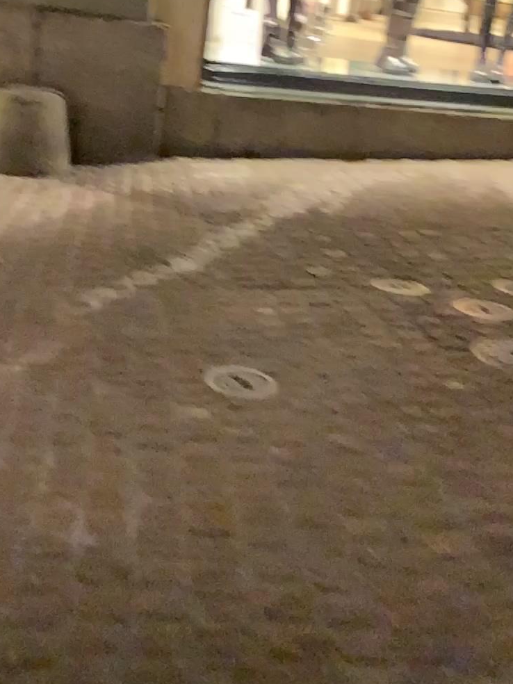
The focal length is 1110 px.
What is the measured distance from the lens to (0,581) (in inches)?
80.7

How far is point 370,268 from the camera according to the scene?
4.24m

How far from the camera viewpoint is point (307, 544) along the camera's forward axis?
7.50 feet

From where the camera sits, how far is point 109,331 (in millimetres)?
3404

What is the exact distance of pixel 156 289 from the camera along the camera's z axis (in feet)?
12.6

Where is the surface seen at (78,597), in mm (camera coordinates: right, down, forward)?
(-322, 458, 2028)

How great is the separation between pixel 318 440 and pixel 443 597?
70 cm

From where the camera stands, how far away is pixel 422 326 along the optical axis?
366 cm

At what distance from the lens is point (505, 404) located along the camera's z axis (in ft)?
10.2

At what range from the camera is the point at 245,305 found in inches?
147

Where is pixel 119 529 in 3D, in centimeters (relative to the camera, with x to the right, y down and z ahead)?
(-28, 38, 228)

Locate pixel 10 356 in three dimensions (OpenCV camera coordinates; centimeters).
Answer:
(-70, 4, 314)

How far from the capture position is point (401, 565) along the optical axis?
88.3 inches
